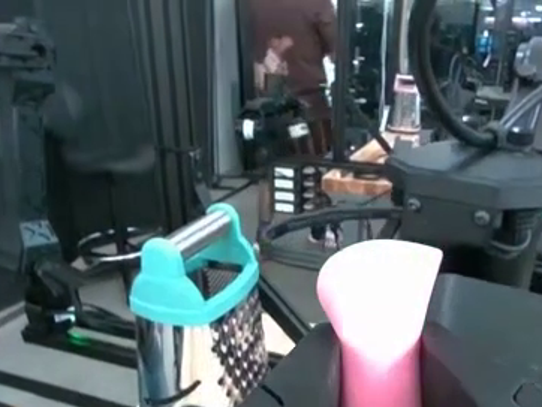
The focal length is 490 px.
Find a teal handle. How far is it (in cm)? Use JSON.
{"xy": [168, 301], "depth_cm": 38.7}
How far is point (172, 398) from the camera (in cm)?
42.5
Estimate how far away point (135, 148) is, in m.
2.575
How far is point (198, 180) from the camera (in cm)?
50.6
